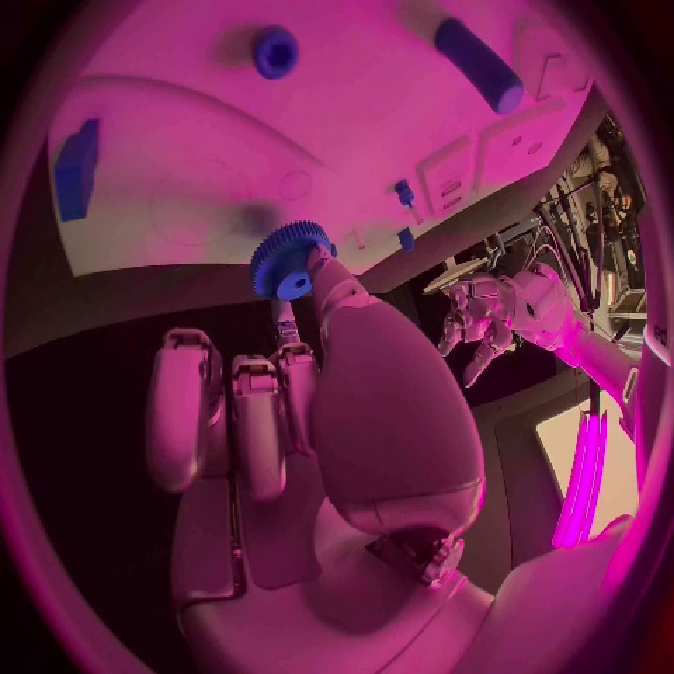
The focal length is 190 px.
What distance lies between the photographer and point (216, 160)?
0.07 metres

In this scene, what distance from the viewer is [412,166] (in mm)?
127

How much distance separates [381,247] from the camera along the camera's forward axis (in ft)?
0.91

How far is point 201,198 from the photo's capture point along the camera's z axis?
85mm

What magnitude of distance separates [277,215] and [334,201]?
0.05 m

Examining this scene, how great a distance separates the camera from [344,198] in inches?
5.68

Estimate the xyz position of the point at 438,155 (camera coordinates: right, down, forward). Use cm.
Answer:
(8.8, -12.1, 11.5)

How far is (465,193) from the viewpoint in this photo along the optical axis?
17.4cm

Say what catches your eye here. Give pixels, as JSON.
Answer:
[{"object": "gear", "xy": [291, 261]}]

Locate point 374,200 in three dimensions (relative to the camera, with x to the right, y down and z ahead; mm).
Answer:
(40, -104, 160)

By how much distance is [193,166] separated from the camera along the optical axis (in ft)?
0.21

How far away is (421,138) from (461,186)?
10.2 cm

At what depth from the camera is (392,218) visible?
20.2cm

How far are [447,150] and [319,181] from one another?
110 mm

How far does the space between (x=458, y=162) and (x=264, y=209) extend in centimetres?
17.1

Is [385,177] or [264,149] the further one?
[385,177]

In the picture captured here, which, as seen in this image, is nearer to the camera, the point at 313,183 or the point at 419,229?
the point at 313,183

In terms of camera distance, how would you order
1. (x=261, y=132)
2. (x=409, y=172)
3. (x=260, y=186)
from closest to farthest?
(x=261, y=132) < (x=260, y=186) < (x=409, y=172)
